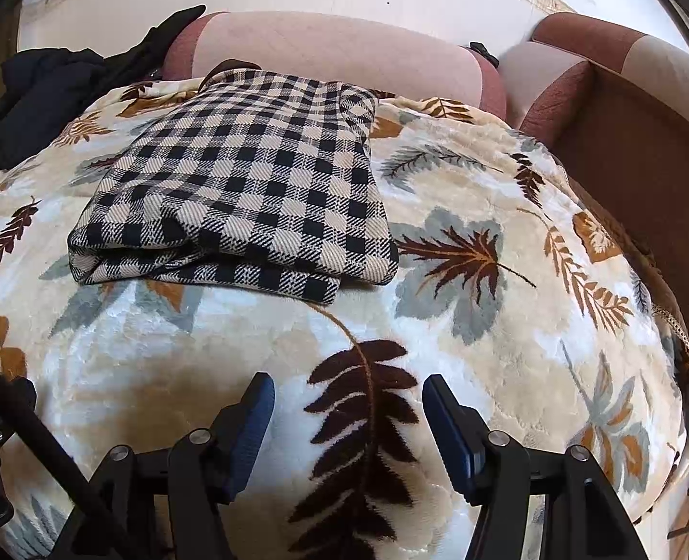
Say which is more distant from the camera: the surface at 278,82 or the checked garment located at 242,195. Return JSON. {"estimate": "surface at 278,82"}
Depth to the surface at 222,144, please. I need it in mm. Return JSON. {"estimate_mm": 190}
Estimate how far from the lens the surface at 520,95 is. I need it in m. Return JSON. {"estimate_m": 0.559}
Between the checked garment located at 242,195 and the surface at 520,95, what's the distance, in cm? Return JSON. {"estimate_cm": 78.0}
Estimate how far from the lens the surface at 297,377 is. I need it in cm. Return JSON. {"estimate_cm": 14.0}
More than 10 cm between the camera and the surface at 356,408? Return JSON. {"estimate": true}
